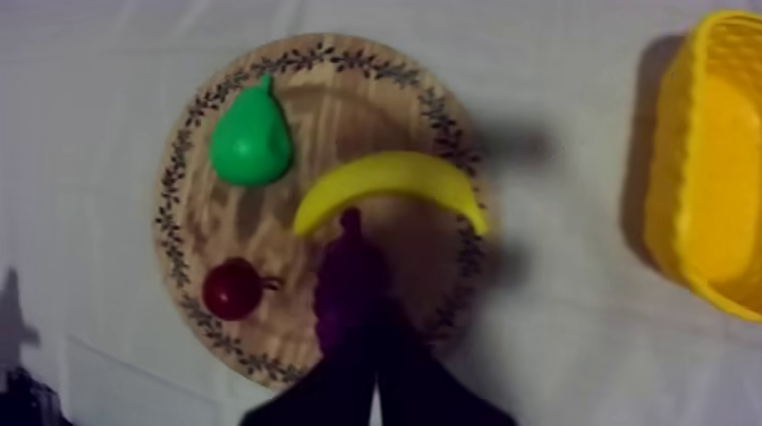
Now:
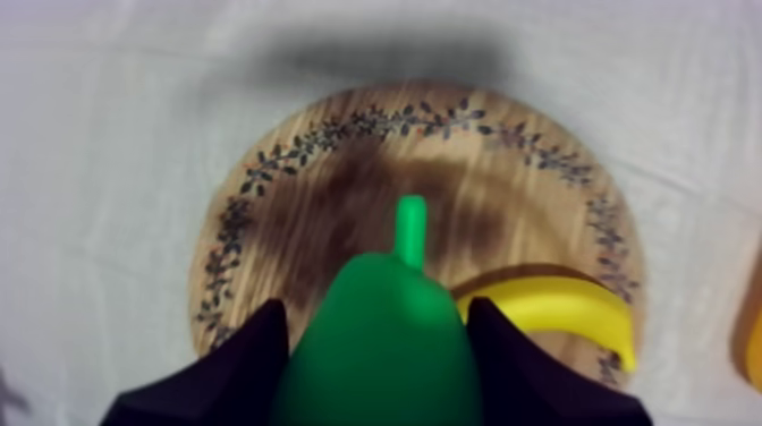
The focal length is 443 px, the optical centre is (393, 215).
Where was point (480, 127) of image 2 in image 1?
[331, 58]
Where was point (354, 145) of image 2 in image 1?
[253, 85]
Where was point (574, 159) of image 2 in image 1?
[403, 67]
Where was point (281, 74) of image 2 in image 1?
[212, 50]
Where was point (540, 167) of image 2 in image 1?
[377, 77]
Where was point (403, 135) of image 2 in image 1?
[282, 72]
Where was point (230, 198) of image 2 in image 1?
[179, 131]
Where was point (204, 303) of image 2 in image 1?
[161, 208]
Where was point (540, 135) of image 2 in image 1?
[374, 55]
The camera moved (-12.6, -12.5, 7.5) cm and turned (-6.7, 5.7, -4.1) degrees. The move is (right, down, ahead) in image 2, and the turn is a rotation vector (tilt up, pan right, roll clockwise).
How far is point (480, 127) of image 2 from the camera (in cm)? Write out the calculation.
Same point in image 1: (331, 58)
Lens distortion: too large to triangulate
Estimated depth ~ 25.3 cm
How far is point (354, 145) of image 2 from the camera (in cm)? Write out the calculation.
Same point in image 1: (253, 85)
Lens distortion: too large to triangulate
Estimated depth ~ 25.9 cm
